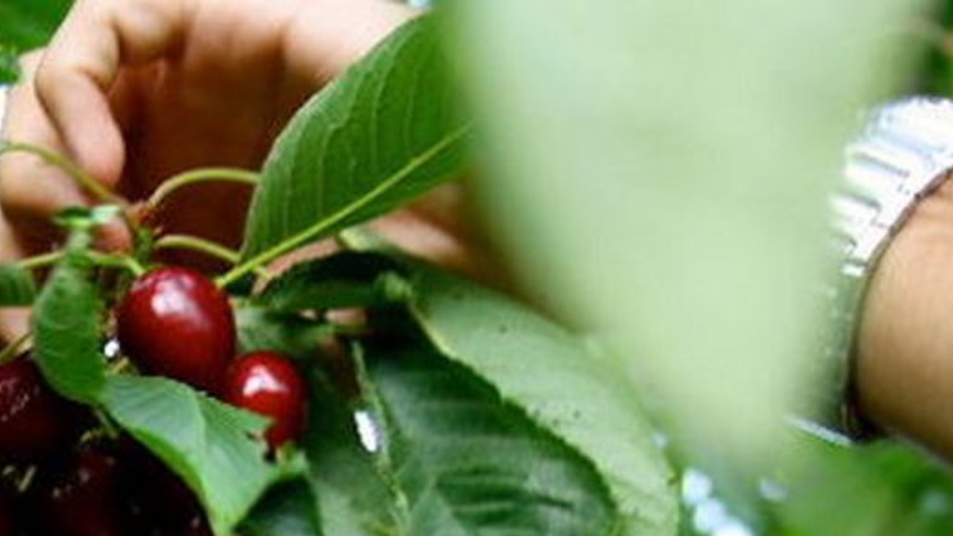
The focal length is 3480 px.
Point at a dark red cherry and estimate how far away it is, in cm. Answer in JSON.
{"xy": [87, 518], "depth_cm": 61.2}
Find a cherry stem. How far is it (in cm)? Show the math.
Pixel: (63, 168)
Endpoints: (6, 140), (124, 201)
Size in pixels = √((124 − 6)² + (201 − 140)²) = 133 px
True size ≈ 2.5 cm
Depth = focal length × true size ÷ size in pixels = 3480 × 2.5 ÷ 133 = 65.4 cm
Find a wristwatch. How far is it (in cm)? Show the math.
Pixel: (882, 210)
Endpoints: (810, 420), (950, 100)
Size in pixels = √((950 − 810)² + (420 − 100)²) = 349 px
True size ≈ 5.8 cm
Depth = focal length × true size ÷ size in pixels = 3480 × 5.8 ÷ 349 = 57.8 cm
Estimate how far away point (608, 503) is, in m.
0.59
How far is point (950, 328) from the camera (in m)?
0.59
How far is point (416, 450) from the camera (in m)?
0.61
